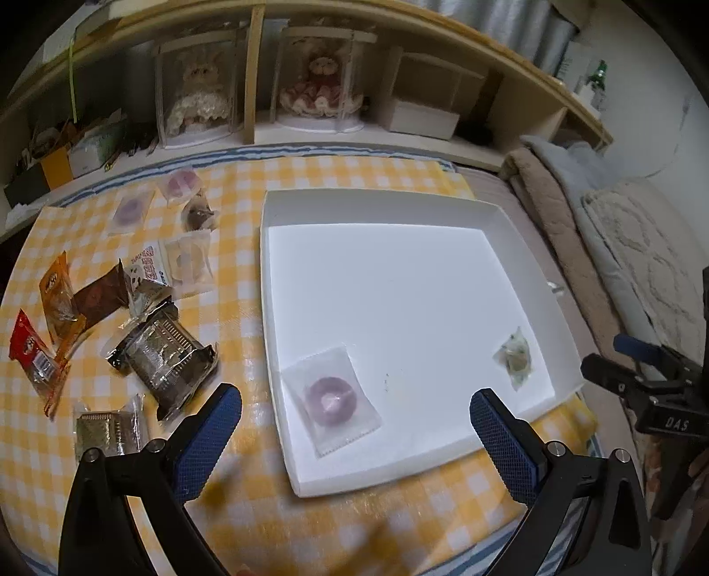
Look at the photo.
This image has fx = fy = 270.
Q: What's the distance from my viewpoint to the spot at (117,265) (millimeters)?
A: 213 millimeters
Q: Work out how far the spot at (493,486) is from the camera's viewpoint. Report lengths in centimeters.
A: 18.9 centimeters
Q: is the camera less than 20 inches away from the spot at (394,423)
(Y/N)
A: Y
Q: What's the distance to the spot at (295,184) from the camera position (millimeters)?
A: 327 millimeters
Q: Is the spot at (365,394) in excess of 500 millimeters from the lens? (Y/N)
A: N
